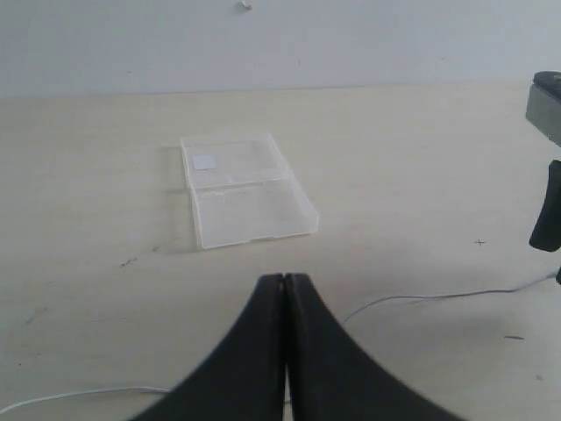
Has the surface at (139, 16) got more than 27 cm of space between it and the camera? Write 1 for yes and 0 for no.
1

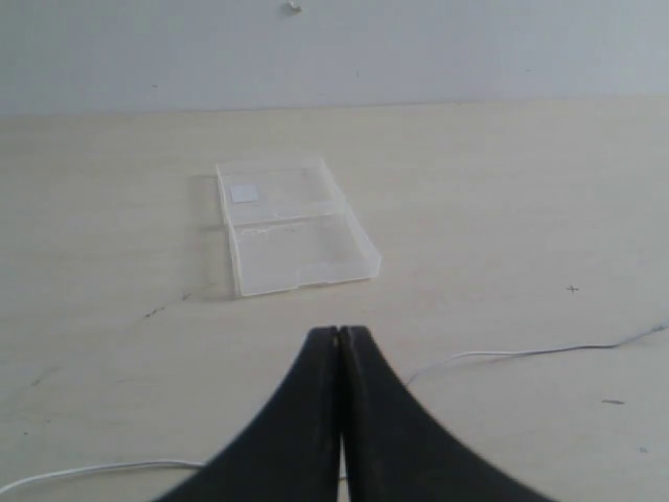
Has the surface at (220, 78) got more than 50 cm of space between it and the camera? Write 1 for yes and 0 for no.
1

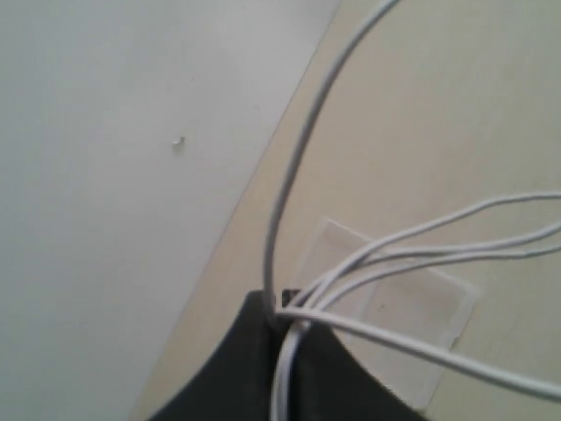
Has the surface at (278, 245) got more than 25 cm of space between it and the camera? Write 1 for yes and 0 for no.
1

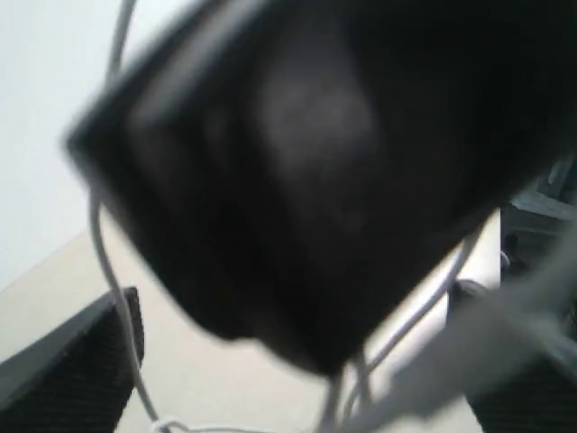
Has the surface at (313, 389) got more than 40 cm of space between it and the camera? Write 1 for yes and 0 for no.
1

